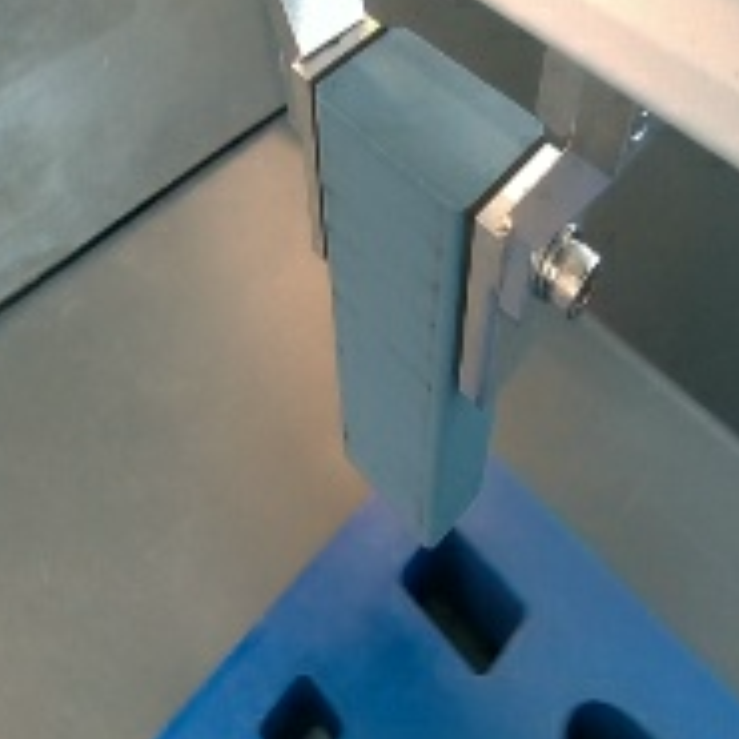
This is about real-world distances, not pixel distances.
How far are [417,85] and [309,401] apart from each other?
226mm

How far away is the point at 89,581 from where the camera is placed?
0.950 feet

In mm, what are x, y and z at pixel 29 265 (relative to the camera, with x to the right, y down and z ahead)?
(-206, -47, 383)

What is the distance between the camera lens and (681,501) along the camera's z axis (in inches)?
11.89

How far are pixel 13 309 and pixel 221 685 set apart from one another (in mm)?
254

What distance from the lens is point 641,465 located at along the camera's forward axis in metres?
0.313

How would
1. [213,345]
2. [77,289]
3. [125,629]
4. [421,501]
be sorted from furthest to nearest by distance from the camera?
[77,289] > [213,345] > [125,629] > [421,501]

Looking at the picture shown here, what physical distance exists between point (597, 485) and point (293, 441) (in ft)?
0.510

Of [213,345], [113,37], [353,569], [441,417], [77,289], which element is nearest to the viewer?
[441,417]

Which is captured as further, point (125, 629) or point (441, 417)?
point (125, 629)

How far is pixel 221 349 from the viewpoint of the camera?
1.173 feet

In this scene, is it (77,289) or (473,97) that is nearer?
(473,97)

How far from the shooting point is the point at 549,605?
227 millimetres

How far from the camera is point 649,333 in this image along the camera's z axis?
0.339 m

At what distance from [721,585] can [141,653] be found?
0.265m

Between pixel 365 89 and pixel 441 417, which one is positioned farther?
pixel 441 417

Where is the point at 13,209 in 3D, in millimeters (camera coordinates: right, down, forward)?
(-214, -72, 381)

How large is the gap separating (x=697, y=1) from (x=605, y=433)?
27.4cm

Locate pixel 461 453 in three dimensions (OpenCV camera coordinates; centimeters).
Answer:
(2.4, 1.6, 16.1)

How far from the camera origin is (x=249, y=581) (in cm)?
28.7

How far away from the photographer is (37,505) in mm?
310

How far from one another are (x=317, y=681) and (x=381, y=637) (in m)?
0.026

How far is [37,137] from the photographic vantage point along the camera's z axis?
389mm
